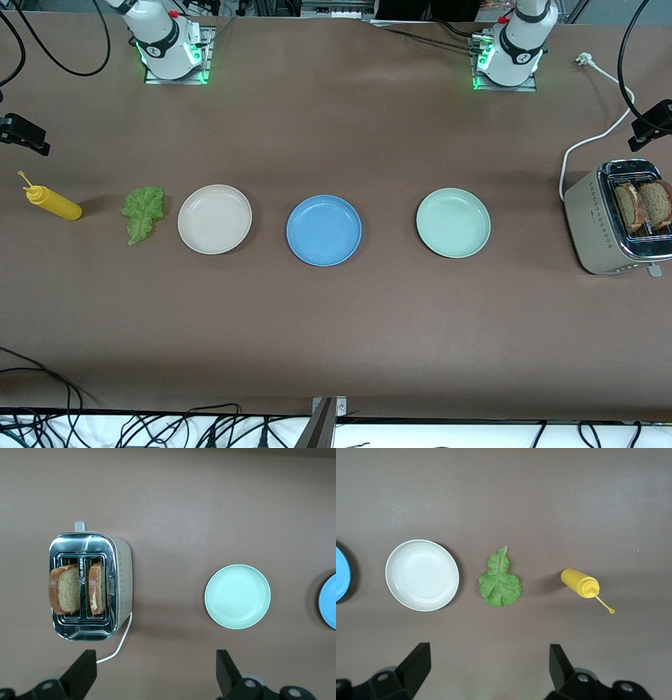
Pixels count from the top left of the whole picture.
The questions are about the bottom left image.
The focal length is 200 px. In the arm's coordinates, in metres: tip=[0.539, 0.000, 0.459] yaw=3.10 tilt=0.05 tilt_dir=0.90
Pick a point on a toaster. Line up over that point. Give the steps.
Toaster: at (125, 584)
Spot straight below the gripper: (170, 577)
Gap right in the picture ≈ -0.116 m
Gap up in the picture ≈ -0.004 m
Picture right, in the arm's axes = (cos(yaw), sin(yaw)) = (cos(3.10), sin(3.10)) = (-0.999, 0.042)
Picture up, in the arm's axes = (-sin(yaw), cos(yaw)) = (-0.042, -0.999)
Move = gap right * picture right + gap up * picture up = -0.116 * (-0.999, 0.042) + (-0.004) * (-0.042, -0.999) = (0.116, -0.001) m
Target = tip + move = (0.539, 0.000) + (0.116, -0.001) = (0.655, -0.001) m
Distance to move = sqrt(0.116^2 + (-0.001)^2) = 0.116 m
Already lined up (within 0.02 m)? 0.116 >= 0.02, so no
